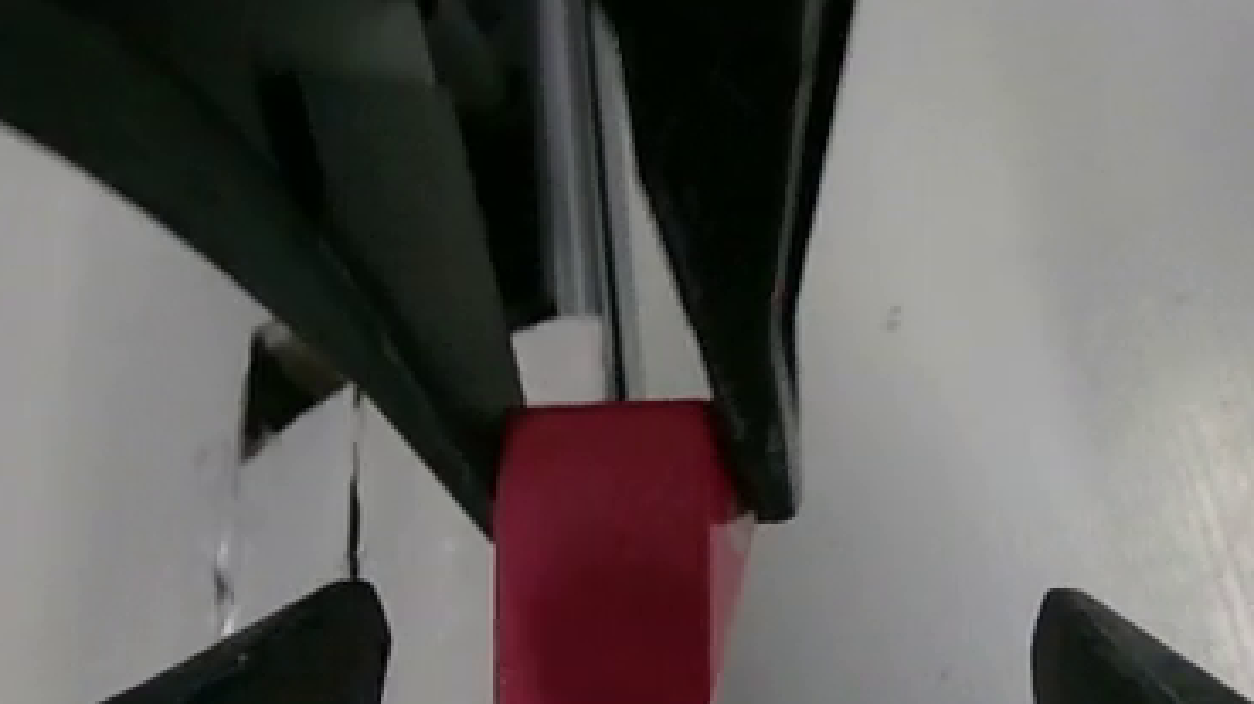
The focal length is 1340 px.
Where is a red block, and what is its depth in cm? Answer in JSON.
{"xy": [623, 525], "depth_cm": 16.9}
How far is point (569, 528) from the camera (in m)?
0.171
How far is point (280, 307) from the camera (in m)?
0.150
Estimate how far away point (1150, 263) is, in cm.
38.3
